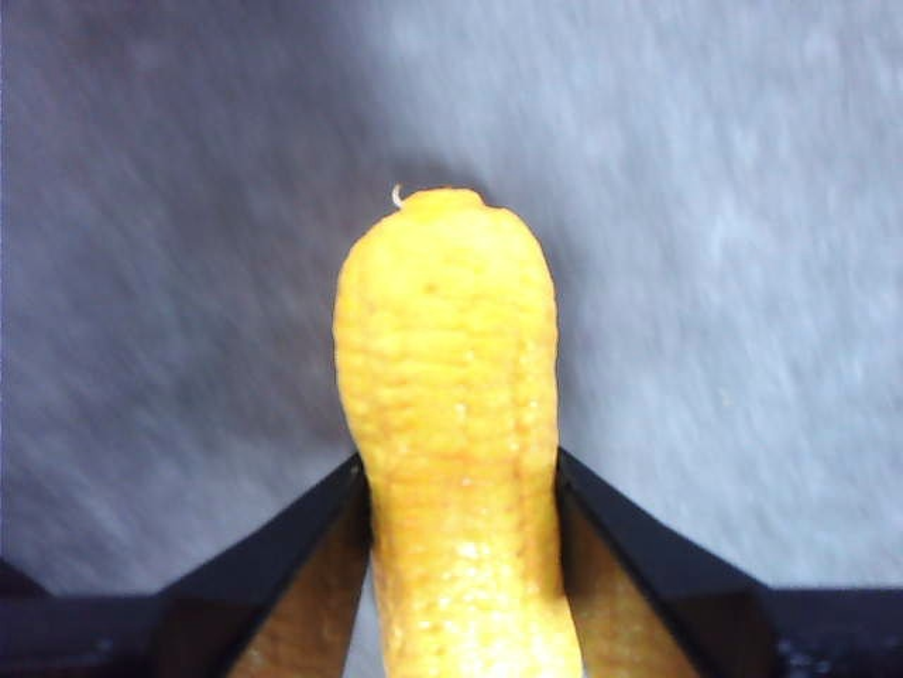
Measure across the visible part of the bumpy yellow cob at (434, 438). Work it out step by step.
Physical size ≈ 3.7 cm
Edge pixels: (357, 444), (556, 430)
Apparent size = √((556 - 357)² + (444 - 430)²) = 199 px
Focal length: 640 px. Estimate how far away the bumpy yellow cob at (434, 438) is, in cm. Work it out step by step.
Depth = focal length · physical size / apparent size = 640 · 3.7 / 199 = 11.9 cm
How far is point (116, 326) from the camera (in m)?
0.14
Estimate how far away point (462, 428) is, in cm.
11.0
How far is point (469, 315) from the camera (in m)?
0.11
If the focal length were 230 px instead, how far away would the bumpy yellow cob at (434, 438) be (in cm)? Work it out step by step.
Depth = focal length · physical size / apparent size = 230 · 3.7 / 199 = 4.3 cm
